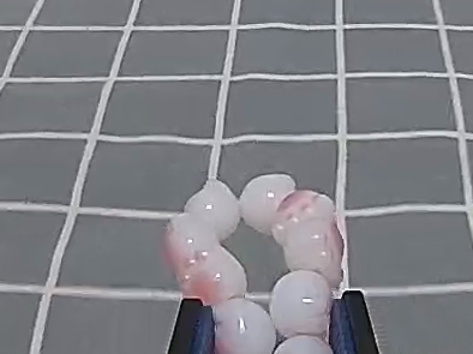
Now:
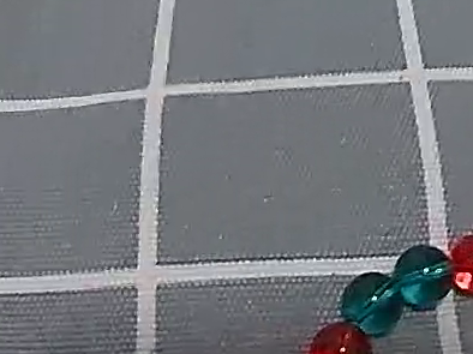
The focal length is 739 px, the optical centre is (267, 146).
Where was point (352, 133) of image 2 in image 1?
[453, 318]
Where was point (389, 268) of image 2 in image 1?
out of view
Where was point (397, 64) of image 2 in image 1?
out of view
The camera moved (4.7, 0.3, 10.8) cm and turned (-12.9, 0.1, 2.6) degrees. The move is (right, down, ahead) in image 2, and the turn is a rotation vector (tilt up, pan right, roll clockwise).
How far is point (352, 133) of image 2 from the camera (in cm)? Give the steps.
In image 1: (453, 318)
Lens distortion: too large to triangulate
Depth by eye ≈ 13.3 cm
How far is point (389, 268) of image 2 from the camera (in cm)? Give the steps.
In image 1: out of view, so can't triangulate
Depth by eye ≈ 12.0 cm
